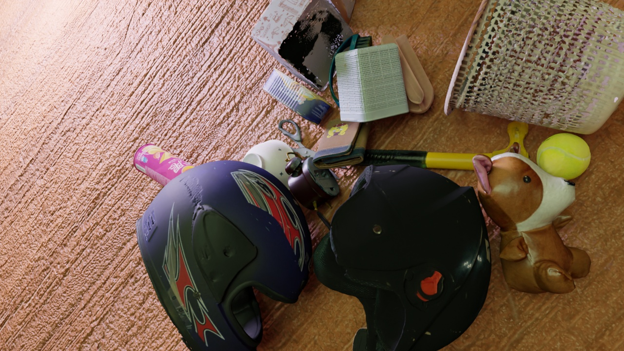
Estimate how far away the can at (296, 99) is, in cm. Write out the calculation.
Edges: (268, 78), (324, 115)
Physical span parallel to the image plane ~ 12.8 cm
Span in the image = sqrt((324 - 268)**2 + (115 - 78)**2) = 67 px
Focal length ~ 450 px
Distance = focal length * physical span / span in the image = 450 * 12.8 / 67 = 86.0 cm
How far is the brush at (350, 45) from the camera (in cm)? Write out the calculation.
Edges: (370, 35), (334, 101)
Physical span parallel to the image plane ~ 13.5 cm
Span in the image = sqrt((370 - 334)**2 + (101 - 35)**2) = 75 px
Distance = focal length * physical span / span in the image = 450 * 13.5 / 75 = 81.0 cm
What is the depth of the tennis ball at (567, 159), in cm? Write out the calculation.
Edges: (536, 156), (590, 156)
Physical span parallel to the image plane ~ 7.5 cm
Span in the image = 590 - 536 = 54 px
Distance = focal length * physical span / span in the image = 450 * 7.5 / 54 = 62.5 cm
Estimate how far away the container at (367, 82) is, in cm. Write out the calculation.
Edges: (363, 47), (375, 120)
Physical span parallel to the image plane ~ 11.9 cm
Span in the image = sqrt((375 - 363)**2 + (120 - 47)**2) = 74 px
Distance = focal length * physical span / span in the image = 450 * 11.9 / 74 = 72.4 cm
